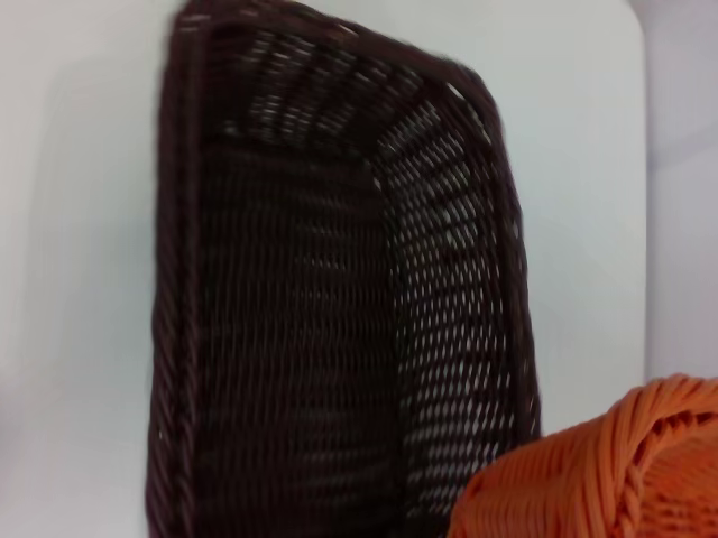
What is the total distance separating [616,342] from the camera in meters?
0.537

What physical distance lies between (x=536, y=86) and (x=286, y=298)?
279 millimetres

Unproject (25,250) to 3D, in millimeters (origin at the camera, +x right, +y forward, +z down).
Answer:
(-154, 309, -9)

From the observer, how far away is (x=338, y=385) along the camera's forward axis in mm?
391

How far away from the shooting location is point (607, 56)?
59.3 cm

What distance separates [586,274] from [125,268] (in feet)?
1.142

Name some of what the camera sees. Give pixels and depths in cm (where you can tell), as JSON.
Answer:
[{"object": "orange basket", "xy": [606, 471]}, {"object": "brown basket", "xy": [324, 303], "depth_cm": 39.5}]

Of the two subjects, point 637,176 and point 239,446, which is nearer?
point 239,446

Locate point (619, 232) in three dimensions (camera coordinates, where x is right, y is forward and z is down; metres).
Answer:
(0.208, 0.563, -0.031)

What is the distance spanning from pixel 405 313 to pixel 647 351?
0.269 metres

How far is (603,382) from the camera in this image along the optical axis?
51.9 centimetres

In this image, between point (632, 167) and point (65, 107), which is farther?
point (632, 167)

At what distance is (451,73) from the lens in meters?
0.370

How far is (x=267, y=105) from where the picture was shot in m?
0.366

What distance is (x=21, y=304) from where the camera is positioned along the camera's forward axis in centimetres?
30.5

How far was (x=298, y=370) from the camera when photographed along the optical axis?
377 millimetres

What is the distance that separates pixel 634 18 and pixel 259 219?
0.438m
